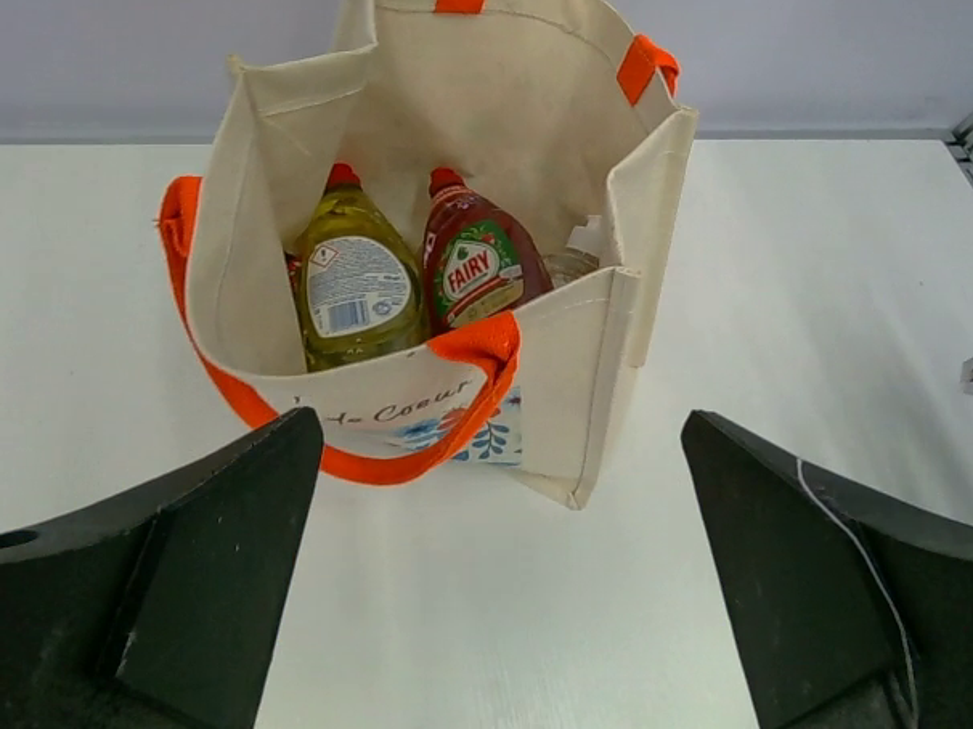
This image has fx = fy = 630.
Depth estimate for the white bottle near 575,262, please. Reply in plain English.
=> Around 457 mm.
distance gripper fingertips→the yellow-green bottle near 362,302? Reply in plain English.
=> Close to 301 mm.
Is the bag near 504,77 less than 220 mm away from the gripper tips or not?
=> no
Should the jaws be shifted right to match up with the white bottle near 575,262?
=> yes
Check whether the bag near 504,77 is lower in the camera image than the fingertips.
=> No.
